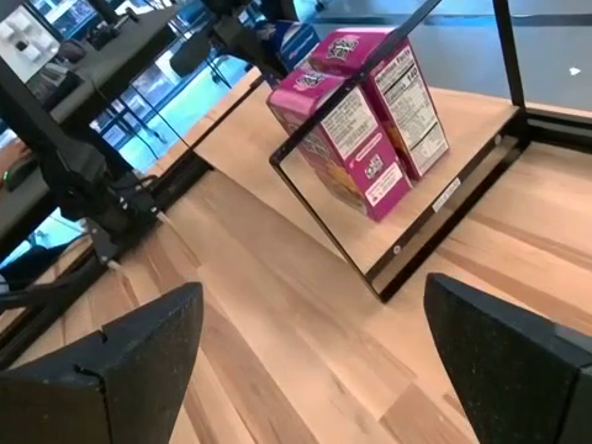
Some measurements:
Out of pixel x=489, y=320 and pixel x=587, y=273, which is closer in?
Pixel x=489, y=320.
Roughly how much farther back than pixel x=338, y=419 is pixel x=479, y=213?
About 49mm.
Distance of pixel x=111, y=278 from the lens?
About 604mm.
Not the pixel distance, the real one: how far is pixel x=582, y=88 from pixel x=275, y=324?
About 1593mm.
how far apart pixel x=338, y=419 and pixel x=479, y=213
About 209mm.
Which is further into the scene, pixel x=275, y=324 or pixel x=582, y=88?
Pixel x=582, y=88.
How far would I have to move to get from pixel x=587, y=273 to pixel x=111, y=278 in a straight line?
About 584mm.
